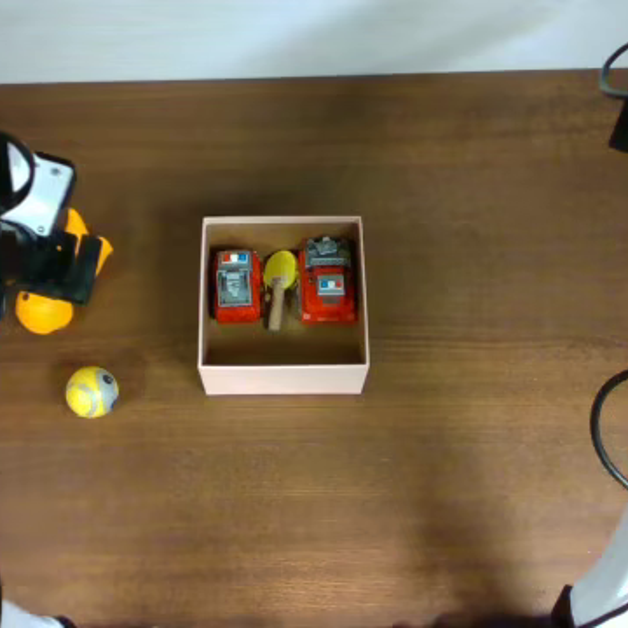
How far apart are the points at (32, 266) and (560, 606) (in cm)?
56.7
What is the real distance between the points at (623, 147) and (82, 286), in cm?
52.8
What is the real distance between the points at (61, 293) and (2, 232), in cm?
16.2
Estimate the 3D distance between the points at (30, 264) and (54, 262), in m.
0.045
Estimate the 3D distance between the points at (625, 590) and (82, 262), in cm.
54.8
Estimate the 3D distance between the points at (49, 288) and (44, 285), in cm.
0.6
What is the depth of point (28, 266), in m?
0.693
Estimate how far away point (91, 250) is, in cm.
76.7
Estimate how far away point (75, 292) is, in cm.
76.4
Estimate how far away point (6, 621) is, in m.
0.571
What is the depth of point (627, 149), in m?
0.747
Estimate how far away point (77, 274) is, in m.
0.763
